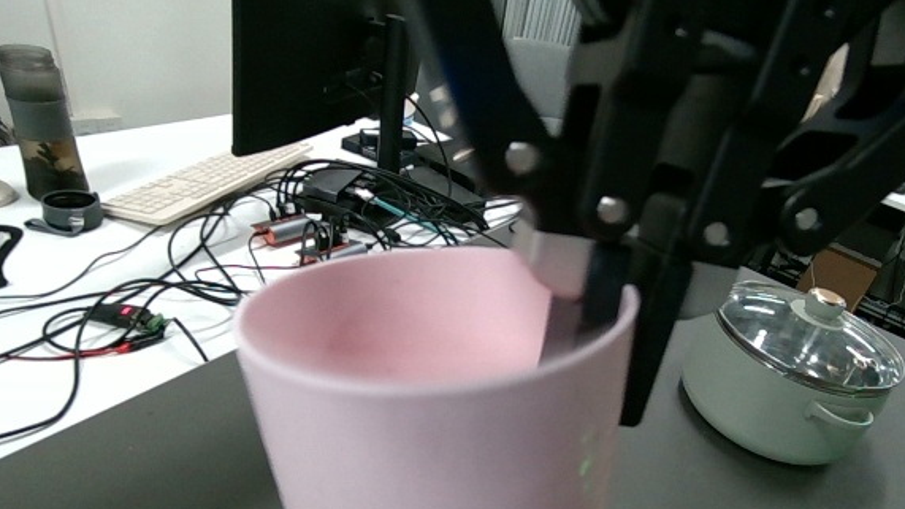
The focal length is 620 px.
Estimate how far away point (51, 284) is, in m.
0.787
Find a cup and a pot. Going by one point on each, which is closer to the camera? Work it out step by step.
Cup: at (447, 435), depth ~ 9.1 cm
Pot: at (796, 379), depth ~ 69.1 cm
Comparison: 9.1 < 69.1
Closer to the camera: cup
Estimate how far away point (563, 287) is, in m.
0.125
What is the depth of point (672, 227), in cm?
12.6
